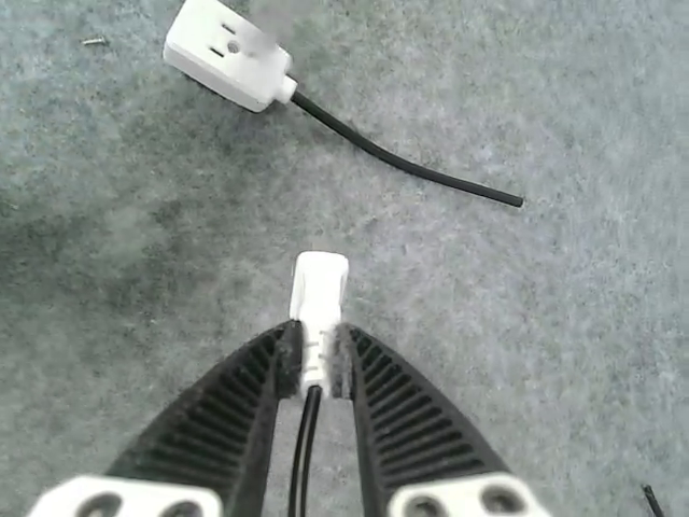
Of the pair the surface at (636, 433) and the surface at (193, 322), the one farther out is the surface at (636, 433).
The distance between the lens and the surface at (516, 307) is 27 cm.
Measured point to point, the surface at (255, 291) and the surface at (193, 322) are 3 cm apart.
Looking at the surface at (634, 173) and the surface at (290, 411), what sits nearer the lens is the surface at (290, 411).
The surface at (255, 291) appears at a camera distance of 22 cm.
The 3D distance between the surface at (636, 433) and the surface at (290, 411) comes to 20 cm.
